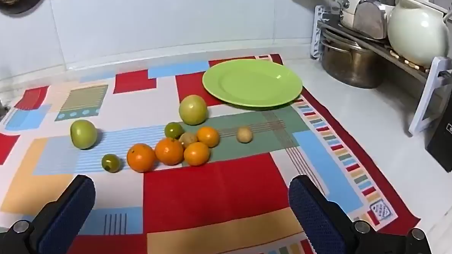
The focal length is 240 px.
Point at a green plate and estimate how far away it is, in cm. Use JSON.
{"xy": [240, 82], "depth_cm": 52.1}
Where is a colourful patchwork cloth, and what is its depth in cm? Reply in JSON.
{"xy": [177, 245], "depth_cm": 22.5}
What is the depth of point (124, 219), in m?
0.255
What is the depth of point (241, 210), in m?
0.258
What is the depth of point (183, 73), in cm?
58.2
